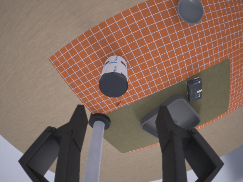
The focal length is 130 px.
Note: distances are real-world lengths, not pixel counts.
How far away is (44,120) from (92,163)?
6.661 feet

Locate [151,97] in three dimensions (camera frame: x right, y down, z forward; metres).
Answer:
(0.107, 0.022, 0.444)

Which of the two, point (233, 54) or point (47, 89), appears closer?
point (233, 54)

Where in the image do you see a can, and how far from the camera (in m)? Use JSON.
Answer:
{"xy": [114, 77], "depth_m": 0.263}

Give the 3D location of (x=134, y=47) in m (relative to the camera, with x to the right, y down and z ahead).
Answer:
(0.037, -0.125, 0.345)

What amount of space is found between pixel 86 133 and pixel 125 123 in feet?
5.662

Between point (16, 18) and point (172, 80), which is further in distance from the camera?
point (16, 18)

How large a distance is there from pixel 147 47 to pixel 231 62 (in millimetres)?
354

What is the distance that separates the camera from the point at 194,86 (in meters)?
0.387

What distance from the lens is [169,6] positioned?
0.273 metres

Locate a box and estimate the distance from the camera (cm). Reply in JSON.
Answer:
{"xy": [194, 89], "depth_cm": 39.5}

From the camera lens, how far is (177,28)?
0.309 meters

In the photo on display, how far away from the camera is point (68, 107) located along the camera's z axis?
1698mm

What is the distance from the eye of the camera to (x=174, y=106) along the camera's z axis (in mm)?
468

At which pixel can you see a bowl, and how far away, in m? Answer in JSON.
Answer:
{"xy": [190, 10], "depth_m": 0.270}

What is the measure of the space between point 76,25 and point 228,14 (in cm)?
122.4

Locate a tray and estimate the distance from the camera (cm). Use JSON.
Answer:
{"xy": [176, 112], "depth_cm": 48.6}

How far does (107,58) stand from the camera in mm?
365

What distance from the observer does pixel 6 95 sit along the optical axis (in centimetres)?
159.8

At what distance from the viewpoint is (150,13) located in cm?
28.9

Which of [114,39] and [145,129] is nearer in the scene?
[114,39]
